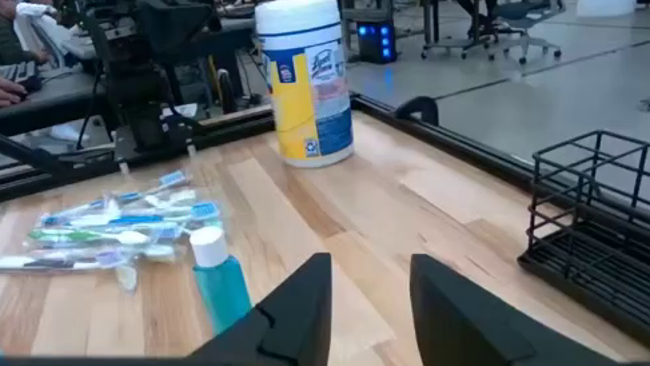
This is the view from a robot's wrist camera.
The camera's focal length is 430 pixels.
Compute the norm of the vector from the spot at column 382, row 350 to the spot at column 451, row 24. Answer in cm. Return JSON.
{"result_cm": 563.4}

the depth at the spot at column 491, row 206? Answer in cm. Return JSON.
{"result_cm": 45.0}

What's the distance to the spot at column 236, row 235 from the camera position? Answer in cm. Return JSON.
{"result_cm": 46.4}

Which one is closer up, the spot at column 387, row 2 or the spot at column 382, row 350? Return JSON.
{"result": "spot at column 382, row 350"}

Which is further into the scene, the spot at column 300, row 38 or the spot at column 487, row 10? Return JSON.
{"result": "spot at column 487, row 10"}

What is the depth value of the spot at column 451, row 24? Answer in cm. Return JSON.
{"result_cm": 532.7}

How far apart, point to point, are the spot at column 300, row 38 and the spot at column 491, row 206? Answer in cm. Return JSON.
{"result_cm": 28.8}

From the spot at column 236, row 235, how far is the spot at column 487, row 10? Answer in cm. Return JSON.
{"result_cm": 507.8}

